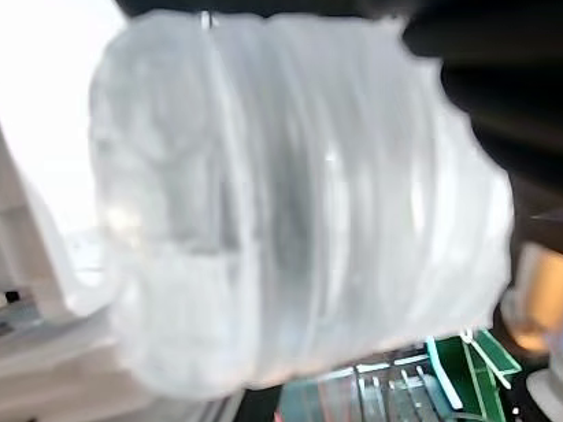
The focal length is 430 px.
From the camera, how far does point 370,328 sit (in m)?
0.092

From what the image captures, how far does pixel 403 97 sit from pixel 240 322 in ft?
0.169

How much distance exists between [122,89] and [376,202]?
0.201 ft

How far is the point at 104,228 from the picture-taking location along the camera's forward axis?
0.290 feet

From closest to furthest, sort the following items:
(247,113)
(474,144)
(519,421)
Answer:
(474,144) → (247,113) → (519,421)

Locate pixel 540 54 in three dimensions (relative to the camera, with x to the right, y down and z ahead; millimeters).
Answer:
(27, -16, 47)

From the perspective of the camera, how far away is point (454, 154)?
0.268 feet

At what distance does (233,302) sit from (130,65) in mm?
60

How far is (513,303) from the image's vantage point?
87 millimetres

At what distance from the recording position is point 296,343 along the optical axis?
0.266 ft

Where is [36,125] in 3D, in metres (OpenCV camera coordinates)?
(-0.091, -0.031, 0.176)

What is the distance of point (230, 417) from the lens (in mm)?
95

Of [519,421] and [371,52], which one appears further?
[519,421]

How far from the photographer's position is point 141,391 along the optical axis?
101 mm

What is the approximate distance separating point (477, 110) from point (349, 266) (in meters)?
0.039

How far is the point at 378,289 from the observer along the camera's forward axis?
0.091 metres

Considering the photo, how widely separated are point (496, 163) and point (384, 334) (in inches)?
1.92

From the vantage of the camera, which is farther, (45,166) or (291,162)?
(45,166)

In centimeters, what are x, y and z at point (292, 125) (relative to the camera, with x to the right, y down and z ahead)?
(0.2, -1.7, 8.9)

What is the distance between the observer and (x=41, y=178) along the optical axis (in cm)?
16.7

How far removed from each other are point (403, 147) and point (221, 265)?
41 mm

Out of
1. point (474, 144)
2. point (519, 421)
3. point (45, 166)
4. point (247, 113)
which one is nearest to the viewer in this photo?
point (474, 144)
